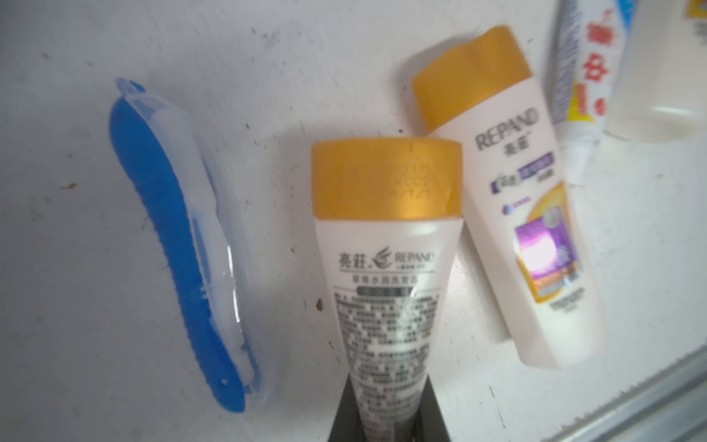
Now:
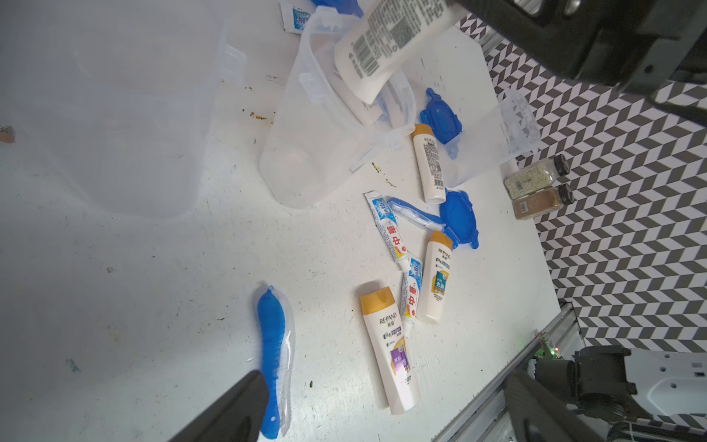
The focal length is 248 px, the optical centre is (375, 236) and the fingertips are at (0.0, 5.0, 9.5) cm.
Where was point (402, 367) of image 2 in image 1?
[556, 268]
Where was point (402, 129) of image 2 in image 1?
out of view
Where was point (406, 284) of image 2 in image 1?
[577, 22]
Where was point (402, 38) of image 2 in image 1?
out of view
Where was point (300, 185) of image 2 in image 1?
out of view
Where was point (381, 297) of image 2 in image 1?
[479, 60]
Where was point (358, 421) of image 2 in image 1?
[440, 367]
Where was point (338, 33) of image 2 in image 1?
out of view
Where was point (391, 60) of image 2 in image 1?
out of view
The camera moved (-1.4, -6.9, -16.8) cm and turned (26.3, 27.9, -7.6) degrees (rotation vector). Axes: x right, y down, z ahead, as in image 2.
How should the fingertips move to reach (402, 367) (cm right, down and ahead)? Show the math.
Match in image 1: (556, 268)
Lens distortion: small, but non-square pixels can throw off triangulation
Depth ~ 26.3 cm
Right of the camera ~ 2.8 cm
Down from the camera ~ 12.9 cm
Offset = (right, down, depth) - fingertips = (2.8, 12.9, 26.3) - (0.0, 5.0, 9.5) = (2.8, 7.9, 16.8) cm
Between the fingers? no
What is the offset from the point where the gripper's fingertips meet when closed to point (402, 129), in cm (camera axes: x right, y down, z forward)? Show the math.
Match in image 1: out of view, so can't triangulate
Depth ~ 18.1 cm
Right of the camera ~ 2.0 cm
Down from the camera ~ -7.4 cm
Offset = (right, down, depth) - fingertips = (2.0, -7.4, 18.1) - (0.0, 5.0, 9.5) = (2.0, -12.4, 8.6) cm
Between the fingers? no
